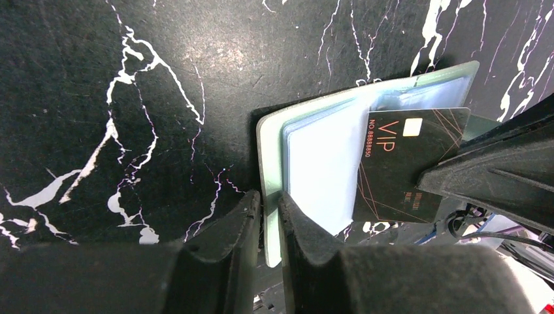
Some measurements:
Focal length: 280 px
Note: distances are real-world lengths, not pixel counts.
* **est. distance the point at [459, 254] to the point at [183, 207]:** 11.7 centimetres
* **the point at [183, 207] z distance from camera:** 13.0 centimetres
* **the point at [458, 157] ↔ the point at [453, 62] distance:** 6.7 centimetres
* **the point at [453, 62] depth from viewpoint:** 18.0 centimetres
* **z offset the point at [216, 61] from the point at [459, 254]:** 7.2 centimetres
